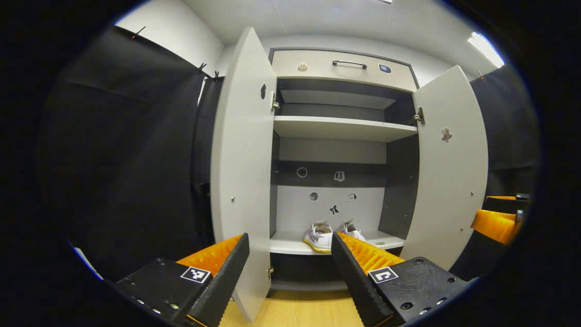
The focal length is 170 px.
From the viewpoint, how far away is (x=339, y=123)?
0.44m

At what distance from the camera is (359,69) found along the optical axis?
40.8 centimetres

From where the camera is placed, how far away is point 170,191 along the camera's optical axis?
66.8 cm

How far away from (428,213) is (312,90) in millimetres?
567

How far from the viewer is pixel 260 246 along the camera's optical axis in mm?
333

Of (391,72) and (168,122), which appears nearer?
(391,72)

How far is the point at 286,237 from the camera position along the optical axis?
1.808 feet

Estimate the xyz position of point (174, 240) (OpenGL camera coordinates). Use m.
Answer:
(-0.625, -0.464, -0.628)

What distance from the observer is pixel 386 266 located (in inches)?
2.92

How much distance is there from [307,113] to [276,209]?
1.498ft

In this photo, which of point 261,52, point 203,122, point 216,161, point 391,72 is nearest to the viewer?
point 216,161

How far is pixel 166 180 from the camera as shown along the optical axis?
0.65 meters

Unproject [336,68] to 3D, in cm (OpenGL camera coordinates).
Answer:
(13.9, 33.2, -41.6)

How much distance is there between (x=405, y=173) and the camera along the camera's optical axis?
462mm

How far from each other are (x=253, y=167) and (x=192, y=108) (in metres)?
0.80

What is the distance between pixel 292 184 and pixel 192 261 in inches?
22.41

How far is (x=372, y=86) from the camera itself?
1.402 ft

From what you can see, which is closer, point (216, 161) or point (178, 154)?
point (216, 161)

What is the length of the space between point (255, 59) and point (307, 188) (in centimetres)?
53.2

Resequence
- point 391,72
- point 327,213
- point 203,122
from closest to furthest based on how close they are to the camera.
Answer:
point 391,72 → point 327,213 → point 203,122

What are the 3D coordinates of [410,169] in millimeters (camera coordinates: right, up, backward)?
(386, -21, -430)

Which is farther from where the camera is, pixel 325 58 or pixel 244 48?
pixel 325 58

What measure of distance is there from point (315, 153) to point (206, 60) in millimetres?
1467
